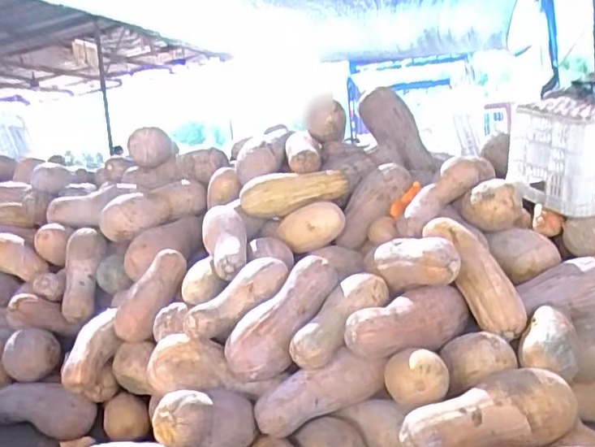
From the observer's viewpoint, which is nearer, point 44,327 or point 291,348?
point 291,348

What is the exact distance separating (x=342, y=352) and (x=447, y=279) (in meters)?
0.33

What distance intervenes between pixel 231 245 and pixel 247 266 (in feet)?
0.60

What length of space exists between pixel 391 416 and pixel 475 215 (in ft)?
2.42

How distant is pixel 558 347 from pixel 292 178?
35.98 inches

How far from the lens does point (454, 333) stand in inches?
62.84

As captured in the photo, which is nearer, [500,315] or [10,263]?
[500,315]

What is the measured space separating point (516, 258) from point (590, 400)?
446 millimetres

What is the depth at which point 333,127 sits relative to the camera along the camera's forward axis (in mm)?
2263

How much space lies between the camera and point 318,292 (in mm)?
1585

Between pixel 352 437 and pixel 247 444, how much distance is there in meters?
0.26

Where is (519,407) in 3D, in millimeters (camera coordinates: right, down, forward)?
(480, 397, 1273)

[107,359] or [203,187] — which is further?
[203,187]

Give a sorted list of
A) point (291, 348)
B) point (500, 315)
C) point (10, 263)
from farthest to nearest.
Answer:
point (10, 263), point (500, 315), point (291, 348)

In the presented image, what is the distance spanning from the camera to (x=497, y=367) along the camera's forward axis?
4.688 ft

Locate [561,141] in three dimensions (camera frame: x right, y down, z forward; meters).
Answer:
(0.860, -0.269, 1.923)

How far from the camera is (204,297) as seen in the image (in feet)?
5.55

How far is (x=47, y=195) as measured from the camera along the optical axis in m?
2.13

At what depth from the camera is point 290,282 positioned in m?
1.56

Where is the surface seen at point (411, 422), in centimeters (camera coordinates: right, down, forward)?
(24.2, 42.2, 125.4)

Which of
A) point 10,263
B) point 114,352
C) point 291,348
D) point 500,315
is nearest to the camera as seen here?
point 291,348

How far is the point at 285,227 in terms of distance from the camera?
74.46 inches

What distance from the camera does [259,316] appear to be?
5.020 ft
